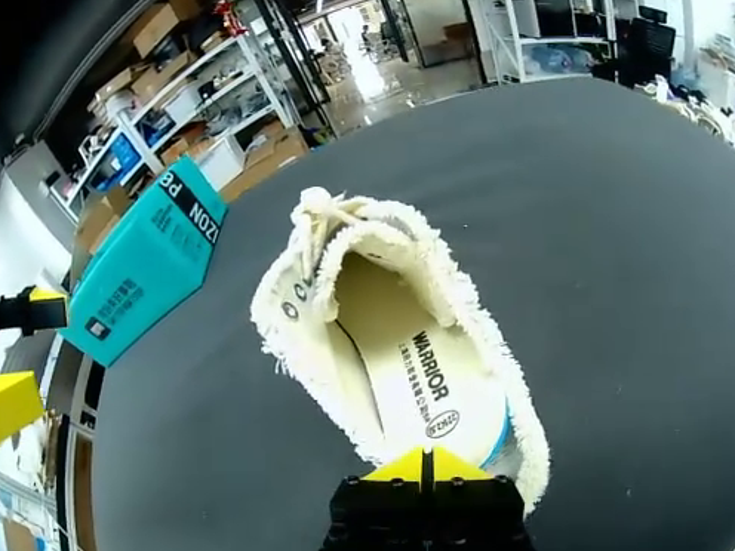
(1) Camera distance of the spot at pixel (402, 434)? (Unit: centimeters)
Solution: 11.7 cm
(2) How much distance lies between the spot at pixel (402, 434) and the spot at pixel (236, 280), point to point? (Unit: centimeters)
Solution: 31.2 cm
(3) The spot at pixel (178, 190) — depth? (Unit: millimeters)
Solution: 414 mm
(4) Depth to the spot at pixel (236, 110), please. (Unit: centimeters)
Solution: 215.3 cm
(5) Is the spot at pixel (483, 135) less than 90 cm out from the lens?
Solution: Yes
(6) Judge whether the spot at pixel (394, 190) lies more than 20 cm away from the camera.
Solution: Yes
